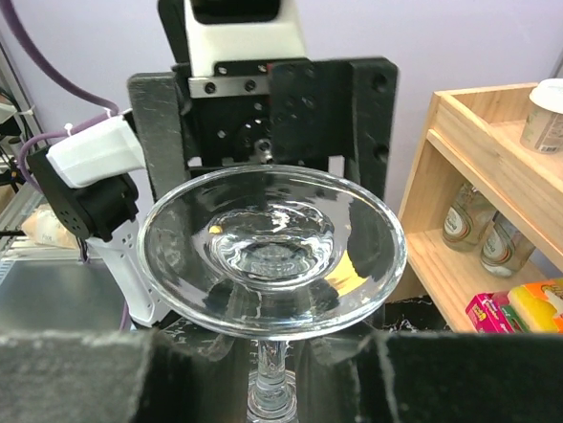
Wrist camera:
[request] Which sits closer to the camera, the spot at pixel column 40, row 122 or the spot at pixel column 533, row 10, in this frame?
[reply] spot at pixel column 533, row 10
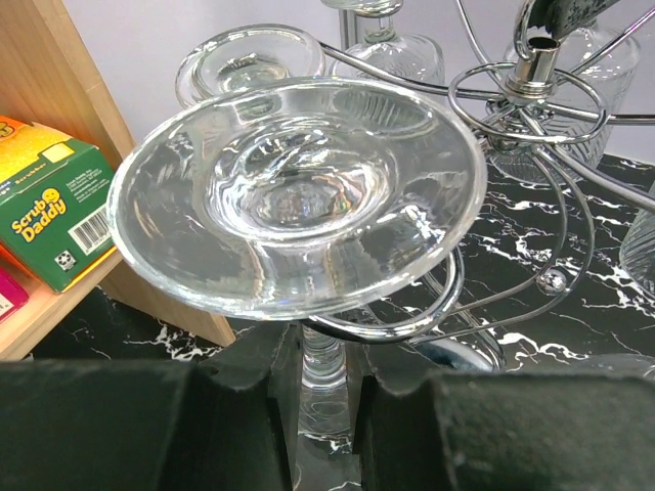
[request] Which sits closer to the camera, the spot at pixel column 180, row 169 or the spot at pixel column 496, row 298, in this frame?
[reply] spot at pixel column 180, row 169
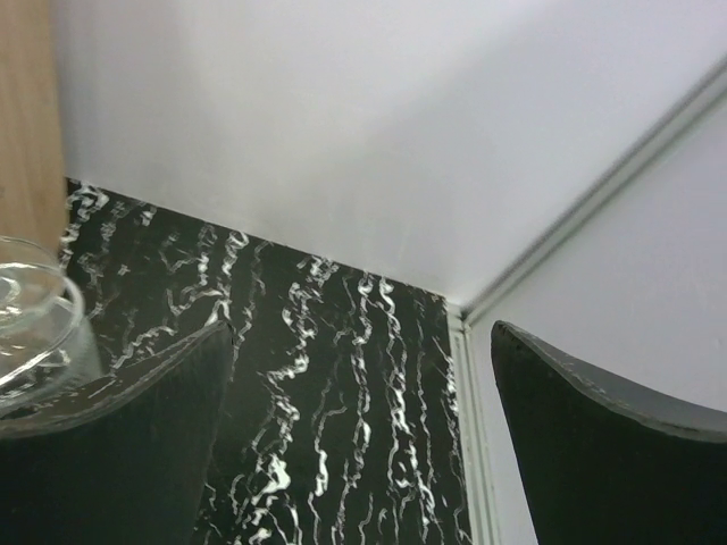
[request] Which sits closer to the camera, the spot at pixel column 168, row 60 or the spot at pixel column 329, row 147, in this frame?
[reply] spot at pixel column 168, row 60
